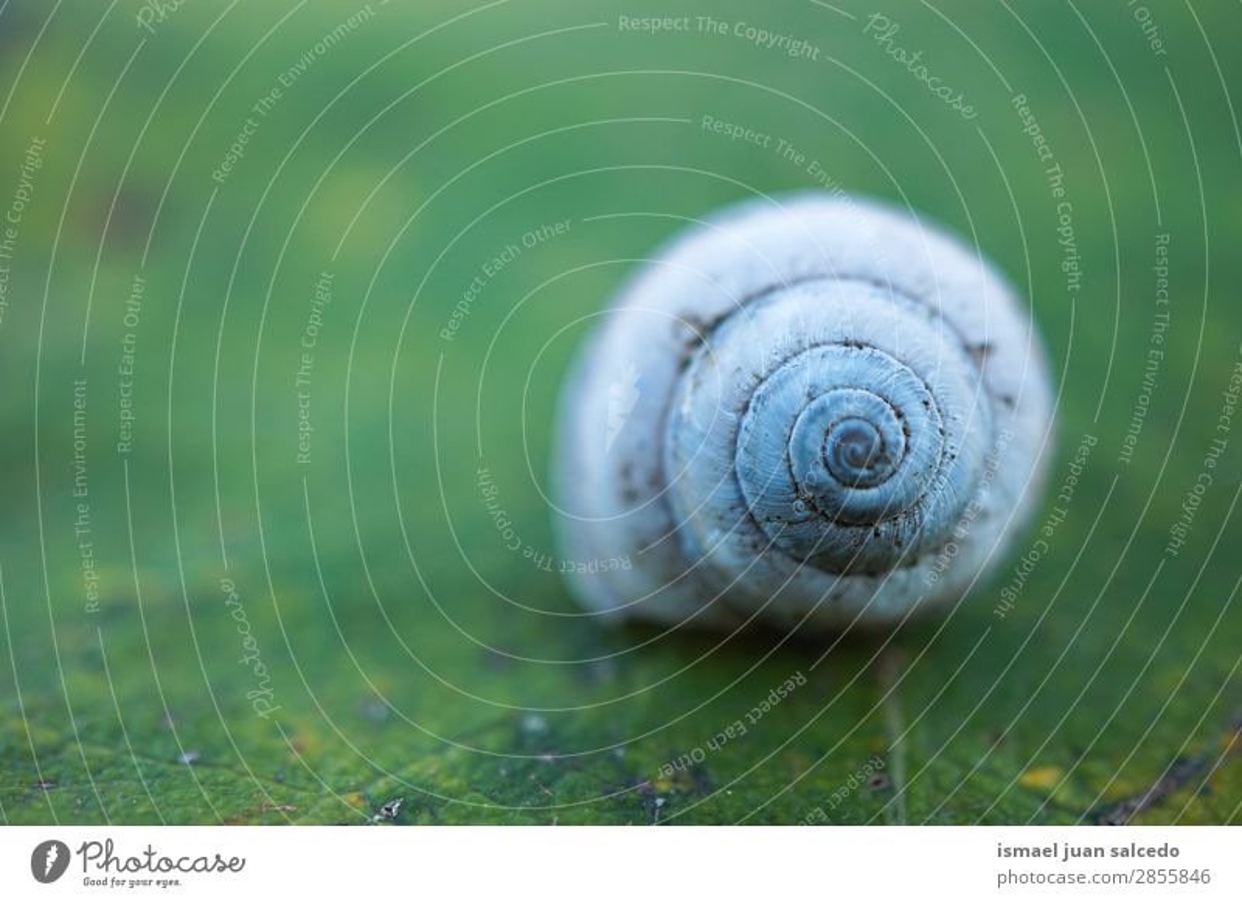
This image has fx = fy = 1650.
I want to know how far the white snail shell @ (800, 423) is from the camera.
Around 46 millimeters.
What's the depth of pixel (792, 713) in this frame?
Around 52 millimeters.
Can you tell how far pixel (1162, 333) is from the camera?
Around 64 millimeters.
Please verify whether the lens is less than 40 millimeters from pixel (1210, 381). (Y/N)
N.
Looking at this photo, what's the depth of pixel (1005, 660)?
Around 54 millimeters.
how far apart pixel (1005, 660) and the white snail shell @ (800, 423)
Around 13 millimeters.
